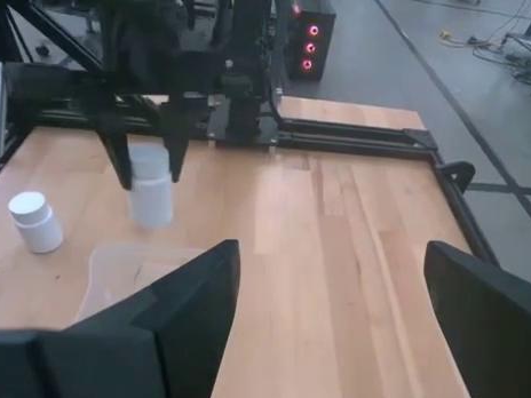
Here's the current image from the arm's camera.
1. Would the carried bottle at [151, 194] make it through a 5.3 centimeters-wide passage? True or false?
True.
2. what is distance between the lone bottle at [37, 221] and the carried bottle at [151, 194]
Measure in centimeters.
19.7 centimeters.
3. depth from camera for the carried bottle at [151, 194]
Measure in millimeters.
328 millimeters.
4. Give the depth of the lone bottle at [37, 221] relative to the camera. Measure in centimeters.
42.2 centimeters.
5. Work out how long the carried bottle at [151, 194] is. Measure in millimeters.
79 millimeters.
